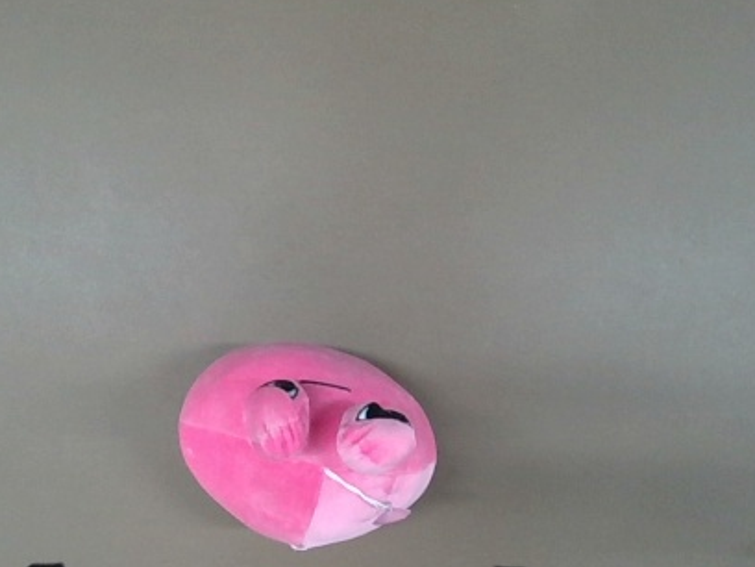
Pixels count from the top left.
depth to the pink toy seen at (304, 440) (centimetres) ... 45
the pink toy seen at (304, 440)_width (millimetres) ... 175
